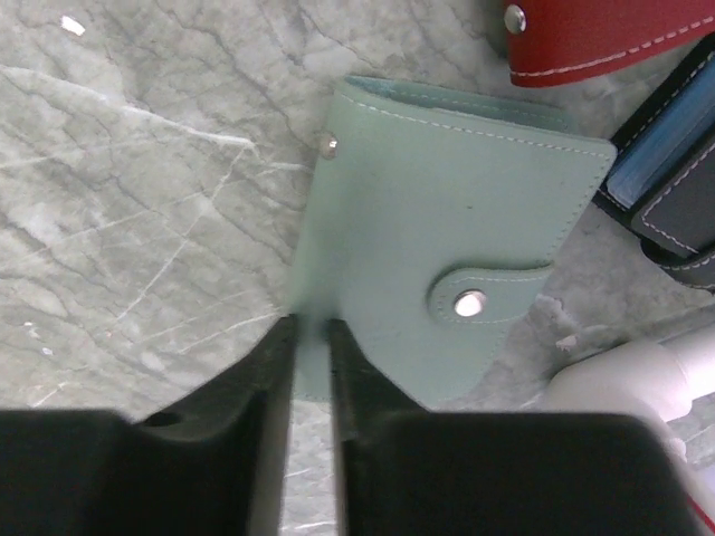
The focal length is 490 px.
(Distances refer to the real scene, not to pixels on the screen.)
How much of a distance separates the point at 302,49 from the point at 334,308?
72 mm

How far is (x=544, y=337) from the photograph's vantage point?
202mm

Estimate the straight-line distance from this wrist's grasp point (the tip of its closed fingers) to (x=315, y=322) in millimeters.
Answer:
2

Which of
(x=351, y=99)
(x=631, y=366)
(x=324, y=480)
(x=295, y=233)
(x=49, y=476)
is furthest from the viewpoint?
(x=324, y=480)

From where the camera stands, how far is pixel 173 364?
160 millimetres

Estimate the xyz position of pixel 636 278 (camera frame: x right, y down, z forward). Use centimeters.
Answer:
(10.9, 0.4, 19.5)

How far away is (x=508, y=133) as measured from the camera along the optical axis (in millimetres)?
119

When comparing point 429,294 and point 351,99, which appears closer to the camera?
point 351,99

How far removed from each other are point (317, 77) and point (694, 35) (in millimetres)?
86

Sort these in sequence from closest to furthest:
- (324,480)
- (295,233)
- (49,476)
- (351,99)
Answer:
(49,476)
(351,99)
(295,233)
(324,480)

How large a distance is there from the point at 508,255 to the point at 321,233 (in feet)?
0.18

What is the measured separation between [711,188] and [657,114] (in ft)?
0.09

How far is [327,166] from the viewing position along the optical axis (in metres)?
0.12

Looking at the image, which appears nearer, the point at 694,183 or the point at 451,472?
the point at 451,472

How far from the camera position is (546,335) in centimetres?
20.2

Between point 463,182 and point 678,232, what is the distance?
79 mm

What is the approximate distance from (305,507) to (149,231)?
16.4 cm

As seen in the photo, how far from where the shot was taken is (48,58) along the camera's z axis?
10.2 centimetres

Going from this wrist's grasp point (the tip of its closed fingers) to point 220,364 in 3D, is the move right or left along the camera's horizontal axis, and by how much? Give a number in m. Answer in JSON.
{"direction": "left", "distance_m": 0.033}

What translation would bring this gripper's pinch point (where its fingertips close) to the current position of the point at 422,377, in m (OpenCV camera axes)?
(0.037, 0.020, 0.021)

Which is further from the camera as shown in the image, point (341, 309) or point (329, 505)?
point (329, 505)

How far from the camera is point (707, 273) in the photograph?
169mm

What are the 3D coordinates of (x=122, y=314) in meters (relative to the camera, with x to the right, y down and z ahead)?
(-0.072, 0.014, 0.144)

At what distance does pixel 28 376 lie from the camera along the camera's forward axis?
0.15m

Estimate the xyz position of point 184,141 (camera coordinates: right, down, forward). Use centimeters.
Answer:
(-4.4, -3.2, 12.0)

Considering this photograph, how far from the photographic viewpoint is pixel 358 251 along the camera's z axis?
0.14 metres

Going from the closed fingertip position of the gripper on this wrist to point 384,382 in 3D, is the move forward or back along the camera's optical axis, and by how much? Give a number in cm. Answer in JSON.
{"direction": "back", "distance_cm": 5.7}
